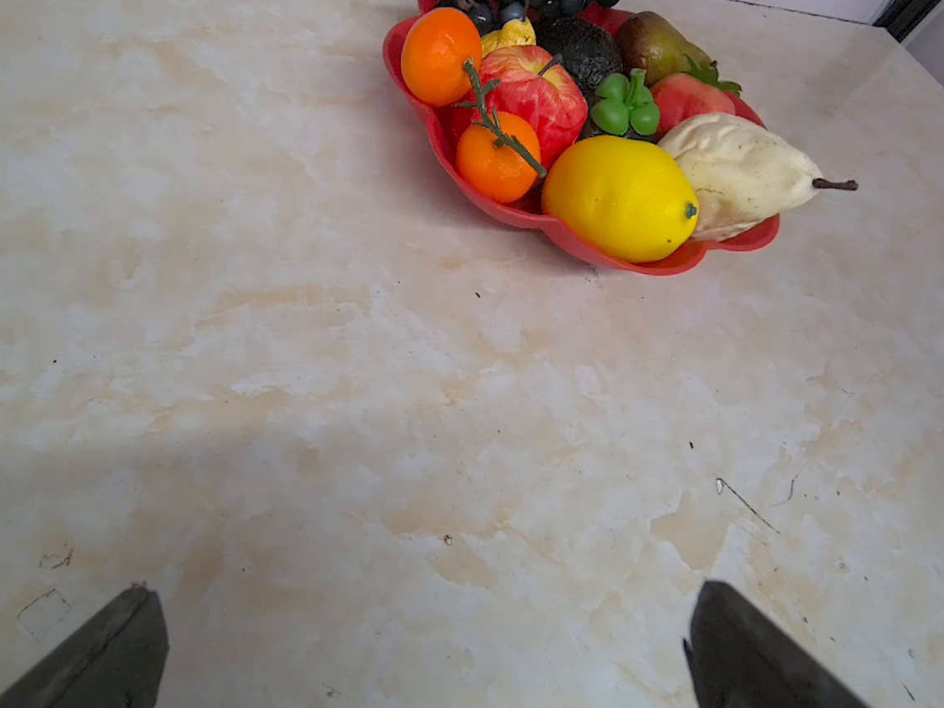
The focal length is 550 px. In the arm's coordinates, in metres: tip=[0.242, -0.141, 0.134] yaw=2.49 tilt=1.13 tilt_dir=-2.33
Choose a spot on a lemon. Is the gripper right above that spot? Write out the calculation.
Lemon: at (618, 191)
Going straight down, the gripper lands at: (337, 686)
Offset right in the image ~ 0.111 m
Offset up in the image ~ 0.186 m
Image right, in the arm's axes = (cos(yaw), sin(yaw)) = (cos(2.49), sin(2.49)) = (-0.795, 0.606)
Image up, in the arm's axes = (-sin(yaw), cos(yaw)) = (-0.606, -0.795)
Move = offset right * image right + offset up * image up = 0.111 * (-0.795, 0.606) + 0.186 * (-0.606, -0.795) = (-0.201, -0.081) m
New position = tip + move = (0.242, -0.141) + (-0.201, -0.081) = (0.041, -0.222) m
Distance to move = sqrt((-0.201)**2 + (-0.081)**2) = 0.217 m
Lined up (within 0.02 m)? 0.217 >= 0.02, so no
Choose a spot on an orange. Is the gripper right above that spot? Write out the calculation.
Orange: at (441, 40)
Going straight down, the gripper lands at: (337, 686)
Offset right in the image ~ 0.021 m
Offset up in the image ~ 0.248 m
Image right, in the arm's axes = (cos(yaw), sin(yaw)) = (cos(2.49), sin(2.49)) = (-0.795, 0.606)
Image up, in the arm's axes = (-sin(yaw), cos(yaw)) = (-0.606, -0.795)
Move = offset right * image right + offset up * image up = 0.021 * (-0.795, 0.606) + 0.248 * (-0.606, -0.795) = (-0.167, -0.184) m
New position = tip + move = (0.242, -0.141) + (-0.167, -0.184) = (0.075, -0.325) m
Distance to move = sqrt((-0.167)**2 + (-0.184)**2) = 0.248 m
Lined up (within 0.02 m)? 0.248 >= 0.02, so no
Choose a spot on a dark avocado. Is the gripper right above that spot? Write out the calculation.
Dark avocado: at (596, 47)
Going straight down, the gripper lands at: (337, 686)
Offset right in the image ~ 0.134 m
Offset up in the image ~ 0.331 m
Image right, in the arm's axes = (cos(yaw), sin(yaw)) = (cos(2.49), sin(2.49)) = (-0.795, 0.606)
Image up, in the arm's axes = (-sin(yaw), cos(yaw)) = (-0.606, -0.795)
Move = offset right * image right + offset up * image up = 0.134 * (-0.795, 0.606) + 0.331 * (-0.606, -0.795) = (-0.307, -0.182) m
New position = tip + move = (0.242, -0.141) + (-0.307, -0.182) = (-0.065, -0.323) m
Distance to move = sqrt((-0.307)**2 + (-0.182)**2) = 0.357 m
Lined up (within 0.02 m)? 0.357 >= 0.02, so no
